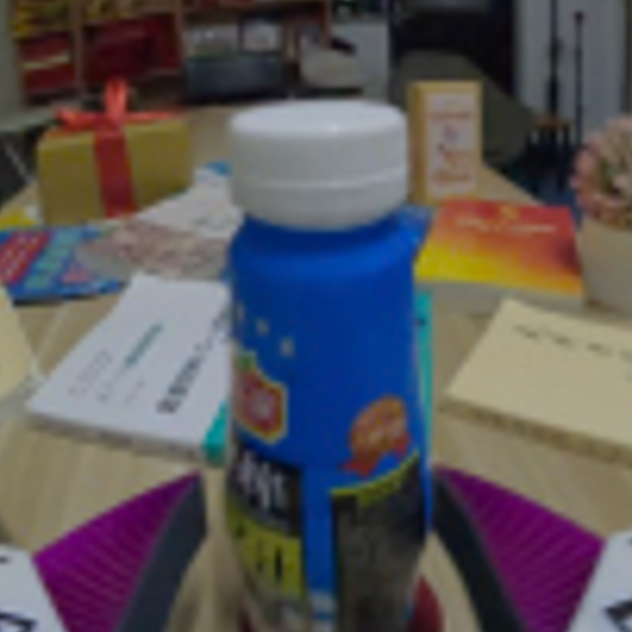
| point-to-point distance the bottle located at <328, 384>–pixel <334, 616> (millimetres) | 88 |
| Distance (pixel <491, 65>, pixel <222, 228>) (millimetres) | 3190 |
| distance from pixel <597, 316> to pixel <109, 71> (millimetres) | 2944 |
| sensor-to-bottle located at <328, 384> distance (millimetres) | 120 |
| sensor-to-pixel <491, 65> distance (millimetres) | 3115 |
| farther from lens, pixel <334, 616> or pixel <109, 71> | pixel <109, 71> |
| closer: pixel <134, 253> or pixel <628, 140> | pixel <628, 140> |
| estimated depth of pixel <597, 316> (millimetres) | 432 |
